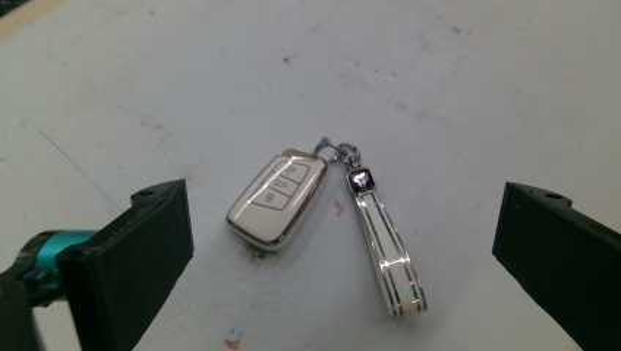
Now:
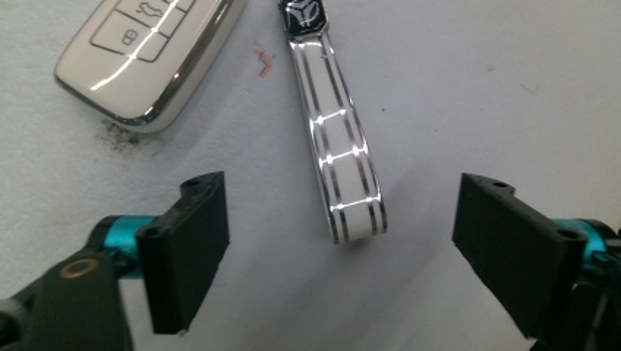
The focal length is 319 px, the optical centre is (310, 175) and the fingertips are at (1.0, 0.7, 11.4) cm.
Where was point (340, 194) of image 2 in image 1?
[395, 284]
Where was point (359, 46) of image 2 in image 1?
[396, 197]
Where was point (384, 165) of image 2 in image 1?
[420, 270]
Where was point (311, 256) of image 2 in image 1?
[377, 334]
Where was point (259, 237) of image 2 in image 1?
[341, 320]
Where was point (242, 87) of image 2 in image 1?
[326, 222]
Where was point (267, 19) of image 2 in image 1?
[339, 183]
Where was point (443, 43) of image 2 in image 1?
[446, 192]
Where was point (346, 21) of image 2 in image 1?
[386, 183]
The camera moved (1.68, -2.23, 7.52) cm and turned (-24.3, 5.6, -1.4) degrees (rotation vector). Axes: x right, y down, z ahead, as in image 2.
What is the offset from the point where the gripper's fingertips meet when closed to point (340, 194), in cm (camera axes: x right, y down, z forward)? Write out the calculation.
Match in image 1: (395, 284)
Lens distortion: small
Corrected for the turn = (395, 284) rotated by (24.3, -5.6, 1.4) degrees = (358, 145)
Parallax in y = 145 - 194 = -49 px
Pixels from centre = 145 - 175 = -30 px
Depth = (focal length * move down - pixels from centre * move ahead) / parallax = (319 * (-2.23) - (-30) * 7.52) / (-49) = (-711.37 - (-225.6)) / (-49) = -485.77 / (-49) = 9.9 cm
Right of the camera = (x - centre x) * depth / focal length = (340 - 310) * 9.9 / 319 = 0.9 cm
Down from the camera = (y - centre y) * depth / focal length = (194 - 175) * 9.9 / 319 = 0.6 cm
Offset = (right, down, depth) - fingertips = (0.9, 0.6, 9.9) - (1.0, 0.7, 11.4) = (-0.1, -0.1, -1.5) cm
Between the fingers? yes
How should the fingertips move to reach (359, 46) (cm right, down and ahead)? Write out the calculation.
Match in image 1: (396, 197)
Lens distortion: small, but the shift is too small to rely on once the turn is undone
Depth by eye: about 12.2 cm
Right of the camera = (x - centre x) * depth / focal length = (359 - 310) * 12.2 / 319 = 1.9 cm
Down from the camera = (y - centre y) * depth / focal length = (46 - 175) * 12.2 / 319 = -4.9 cm
Offset = (right, down, depth) - fingertips = (1.9, -4.9, 12.2) - (1.0, 0.7, 11.4) = (0.9, -5.6, 0.8) cm
Between the fingers? no
